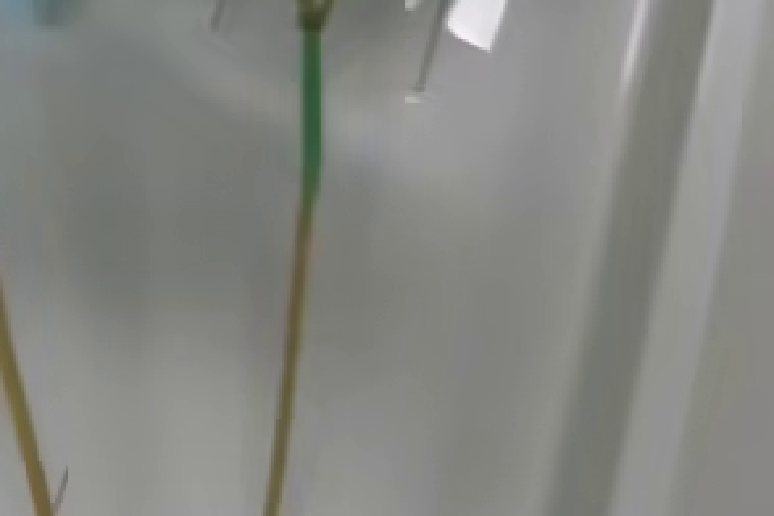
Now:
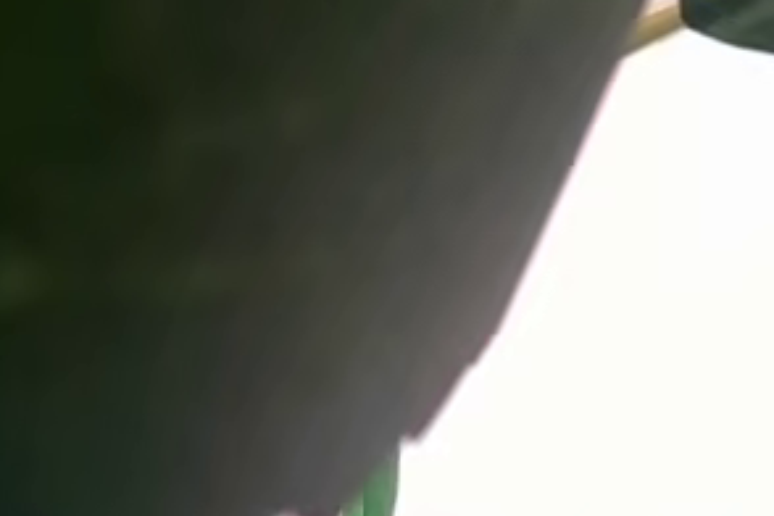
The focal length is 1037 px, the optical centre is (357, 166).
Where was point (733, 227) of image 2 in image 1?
out of view
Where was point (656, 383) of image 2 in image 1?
out of view
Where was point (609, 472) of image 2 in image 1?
out of view
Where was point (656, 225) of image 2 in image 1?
out of view
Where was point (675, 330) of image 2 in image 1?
out of view
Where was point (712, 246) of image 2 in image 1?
out of view
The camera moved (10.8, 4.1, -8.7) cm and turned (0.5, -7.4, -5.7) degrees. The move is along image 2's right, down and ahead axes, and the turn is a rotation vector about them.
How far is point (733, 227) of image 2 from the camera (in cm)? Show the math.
Same point in image 1: out of view, so can't triangulate
Depth by eye: about 32.7 cm
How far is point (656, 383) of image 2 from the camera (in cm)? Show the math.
Same point in image 1: out of view, so can't triangulate
Depth by eye: about 31.7 cm
